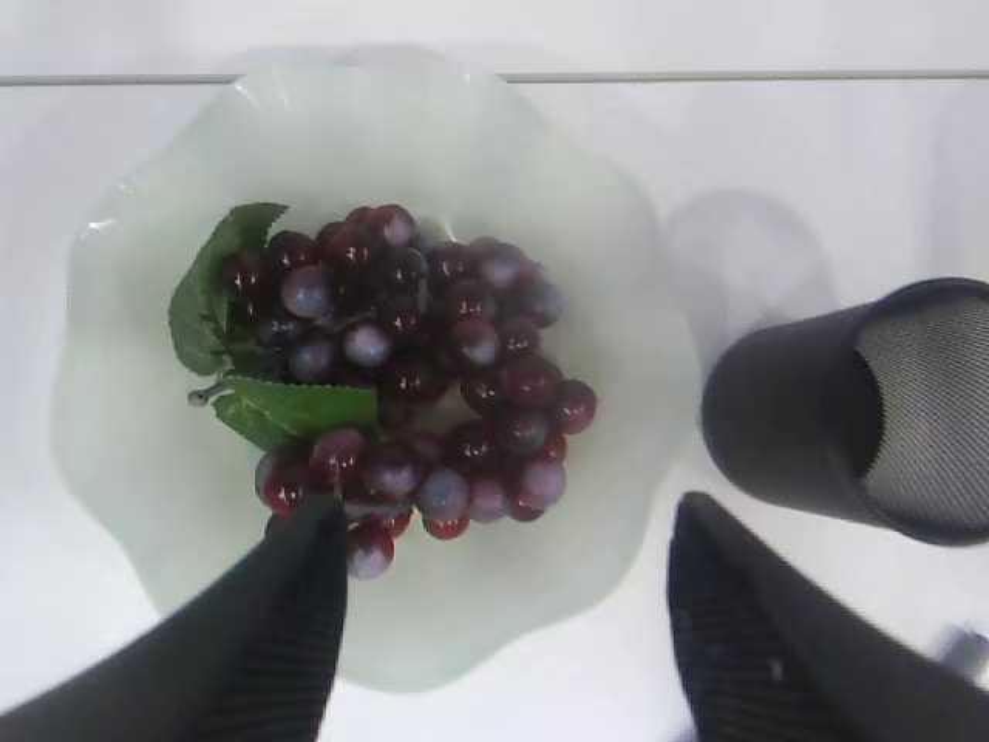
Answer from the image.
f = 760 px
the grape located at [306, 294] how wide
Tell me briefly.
The real-world width of the grape located at [306, 294] is close to 0.017 meters.

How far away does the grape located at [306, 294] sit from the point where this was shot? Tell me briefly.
From the lens, the grape located at [306, 294] is about 0.257 meters away.

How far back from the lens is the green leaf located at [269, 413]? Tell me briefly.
The camera is separated from the green leaf located at [269, 413] by 0.250 meters.

